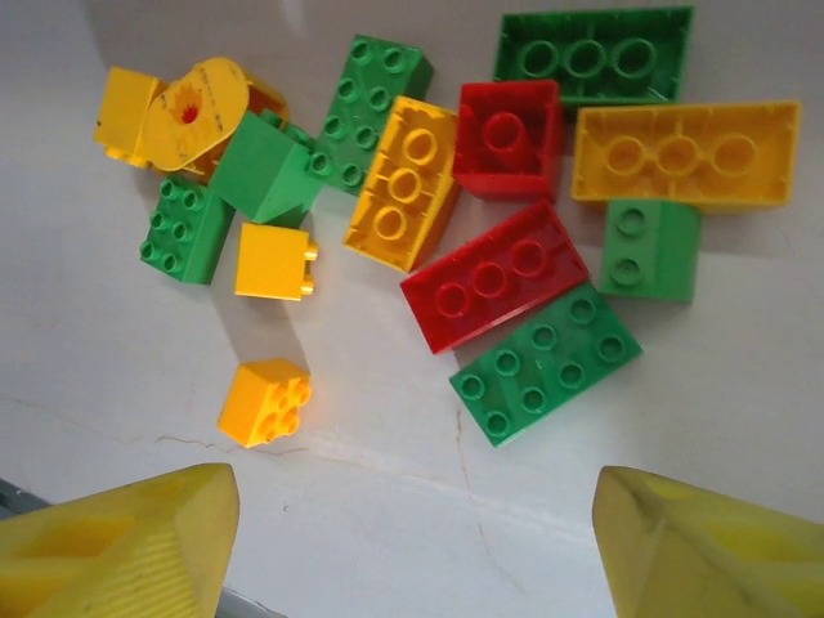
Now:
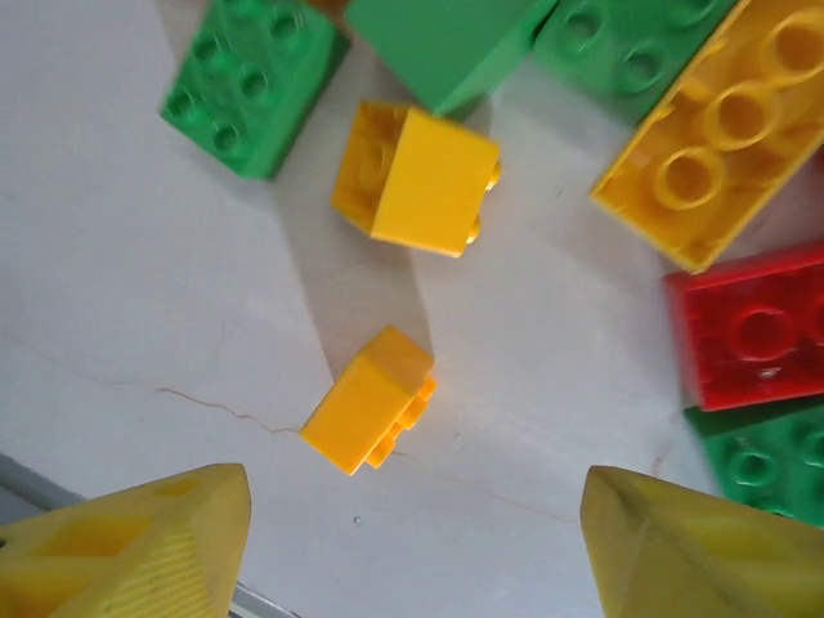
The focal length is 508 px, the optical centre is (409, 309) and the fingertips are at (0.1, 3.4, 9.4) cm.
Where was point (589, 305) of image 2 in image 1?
[389, 317]
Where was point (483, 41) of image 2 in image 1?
[267, 179]
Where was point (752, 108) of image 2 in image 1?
[409, 180]
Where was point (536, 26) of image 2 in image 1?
[305, 166]
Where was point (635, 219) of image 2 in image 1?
[370, 252]
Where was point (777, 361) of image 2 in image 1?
[464, 314]
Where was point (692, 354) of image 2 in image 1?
[418, 322]
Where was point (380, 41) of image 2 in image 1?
[224, 192]
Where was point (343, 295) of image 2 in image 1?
[255, 346]
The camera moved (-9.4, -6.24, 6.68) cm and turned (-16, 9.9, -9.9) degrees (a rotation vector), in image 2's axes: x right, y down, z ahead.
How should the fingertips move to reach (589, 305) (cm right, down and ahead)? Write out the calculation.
Match in image 1: (389, 317)
Lens distortion: small
Corrected for the turn = (389, 317) rotated by (16, -9.9, 9.9) degrees = (309, 159)
Parallax in x = 309 - 589 = -280 px
Pixels from centre = 309 - 409 = -100 px
Depth = (focal length * move right - pixels from centre * move ahead) / parallax = (508 * (-9.4) - (-100) * 6.68) / (-280) = (-4775.2 - (-668)) / (-280) = -4107.2 / (-280) = 14.7 cm
Right of the camera = (x - centre x) * depth / focal length = (589 - 409) * 14.7 / 508 = 5.2 cm
Down from the camera = (y - centre y) * depth / focal length = (305 - 309) * 14.7 / 508 = -0.1 cm
Offset = (right, down, depth) - fingertips = (5.2, -0.1, 14.7) - (0.1, 3.4, 9.4) = (5.1, -3.5, 5.3) cm
Between the fingers? no
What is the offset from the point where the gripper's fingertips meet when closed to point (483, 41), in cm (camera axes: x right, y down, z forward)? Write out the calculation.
Match in image 1: (267, 179)
Lens distortion: small
Corrected for the turn = (267, 179) rotated by (16, -9.9, 9.9) degrees = (184, -41)
Parallax in x = 184 - 483 = -299 px
Pixels from centre = 184 - 409 = -225 px
Depth = (focal length * move right - pixels from centre * move ahead) / parallax = (508 * (-9.4) - (-225) * 6.68) / (-299) = (-4775.2 - (-1503)) / (-299) = -3272.2 / (-299) = 10.9 cm
Right of the camera = (x - centre x) * depth / focal length = (483 - 409) * 10.9 / 508 = 1.6 cm
Down from the camera = (y - centre y) * depth / focal length = (41 - 309) * 10.9 / 508 = -5.8 cm
Offset = (right, down, depth) - fingertips = (1.6, -5.8, 10.9) - (0.1, 3.4, 9.4) = (1.5, -9.2, 1.5) cm
Between the fingers? no
